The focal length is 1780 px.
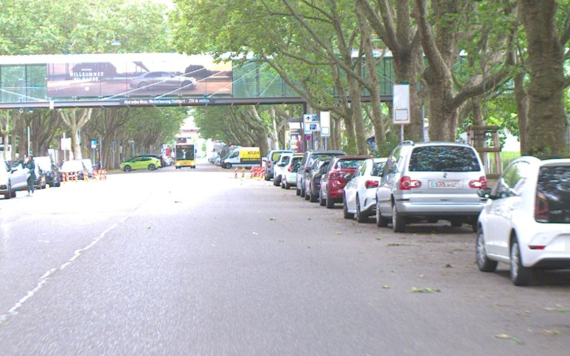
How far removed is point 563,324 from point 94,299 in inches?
190

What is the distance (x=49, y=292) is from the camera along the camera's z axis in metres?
18.6

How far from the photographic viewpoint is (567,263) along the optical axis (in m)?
19.5

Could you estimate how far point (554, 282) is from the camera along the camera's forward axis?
67.9 feet

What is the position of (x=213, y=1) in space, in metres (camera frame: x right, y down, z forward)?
(-3.10, -7.60, 77.05)

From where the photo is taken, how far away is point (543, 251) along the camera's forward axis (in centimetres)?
1950

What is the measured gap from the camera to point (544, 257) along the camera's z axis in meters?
19.5

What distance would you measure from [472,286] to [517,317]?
357 cm

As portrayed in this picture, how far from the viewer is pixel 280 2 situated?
78.9 metres

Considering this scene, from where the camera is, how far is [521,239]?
20300mm

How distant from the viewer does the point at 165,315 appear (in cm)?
1597

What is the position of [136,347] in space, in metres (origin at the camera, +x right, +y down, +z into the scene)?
(-1.12, 1.28, 13.46)

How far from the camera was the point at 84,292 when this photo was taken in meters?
18.5

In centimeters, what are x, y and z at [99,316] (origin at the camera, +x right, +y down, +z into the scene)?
(-166, 124, 1592)
